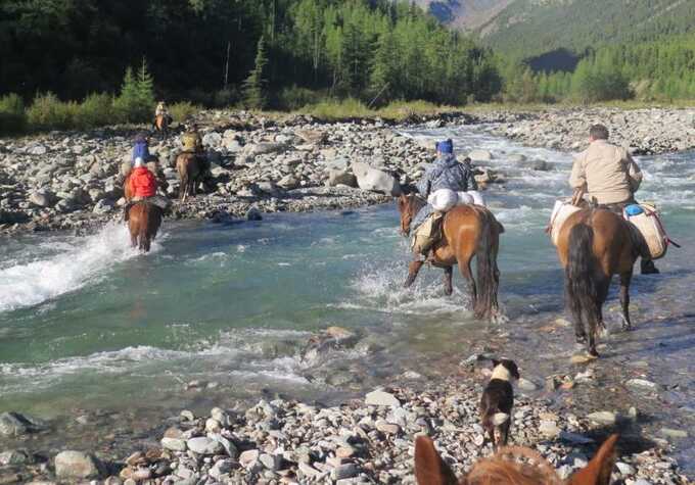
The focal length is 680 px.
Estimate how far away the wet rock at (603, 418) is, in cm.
581.8
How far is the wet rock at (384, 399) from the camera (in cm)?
624.2
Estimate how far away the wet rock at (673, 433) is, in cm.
556.8
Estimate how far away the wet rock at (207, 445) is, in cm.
515.2
